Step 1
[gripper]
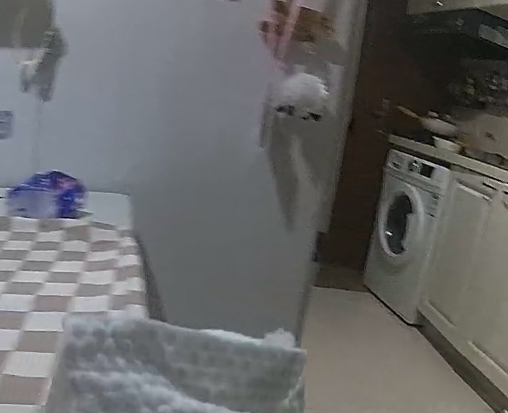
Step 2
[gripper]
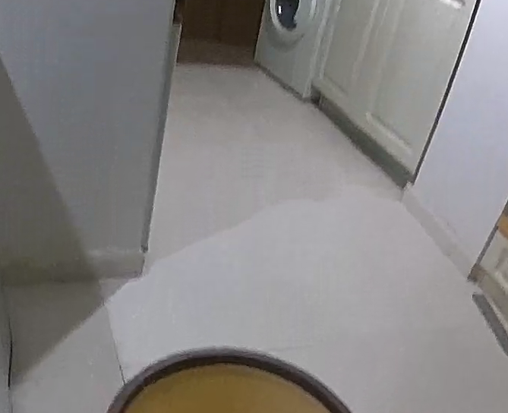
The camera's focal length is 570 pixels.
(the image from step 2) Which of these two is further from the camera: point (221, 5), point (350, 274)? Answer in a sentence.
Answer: From the camera's viewpoint, the farther of point (221, 5) and point (350, 274) is point (221, 5).
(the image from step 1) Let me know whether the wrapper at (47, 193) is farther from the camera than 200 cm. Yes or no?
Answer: no
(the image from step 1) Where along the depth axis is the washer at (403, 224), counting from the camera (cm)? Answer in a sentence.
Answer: The distance from the camera to the washer at (403, 224) is 292.2 cm.
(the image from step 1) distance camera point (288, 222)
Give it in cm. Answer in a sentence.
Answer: The z-distance from the camera to point (288, 222) is 118.6 cm.
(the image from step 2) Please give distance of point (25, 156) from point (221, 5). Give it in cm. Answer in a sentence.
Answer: Point (25, 156) and point (221, 5) are 235.6 cm apart.
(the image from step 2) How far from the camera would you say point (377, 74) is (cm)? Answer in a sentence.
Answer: The camera is separated from point (377, 74) by 225.8 cm.
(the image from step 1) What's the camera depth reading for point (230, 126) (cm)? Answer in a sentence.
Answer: The depth of point (230, 126) is 111.6 cm.
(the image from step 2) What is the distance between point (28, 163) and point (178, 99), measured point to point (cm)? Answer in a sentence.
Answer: Measured in 3D, the distance from point (28, 163) to point (178, 99) is 141.7 cm.
